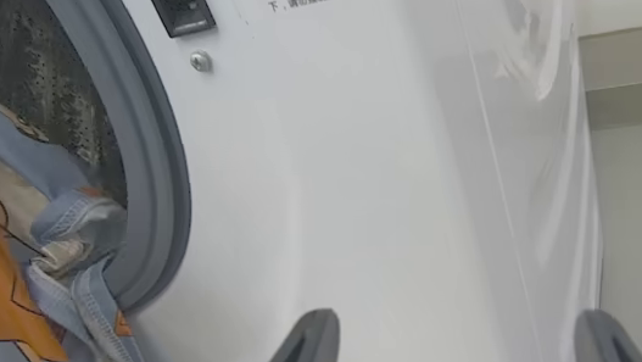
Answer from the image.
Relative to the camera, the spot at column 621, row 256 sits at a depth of 66 cm.
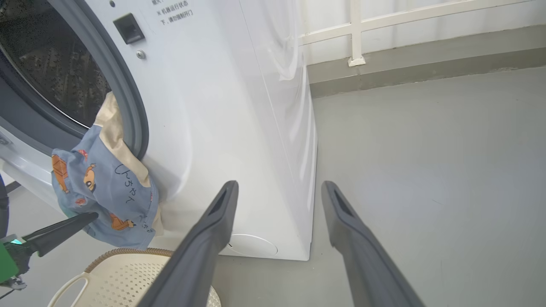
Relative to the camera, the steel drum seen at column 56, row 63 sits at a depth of 45 cm.
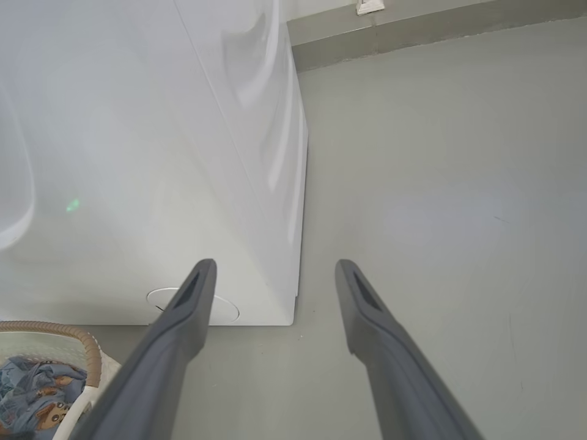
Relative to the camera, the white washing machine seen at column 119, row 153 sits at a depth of 16 cm.
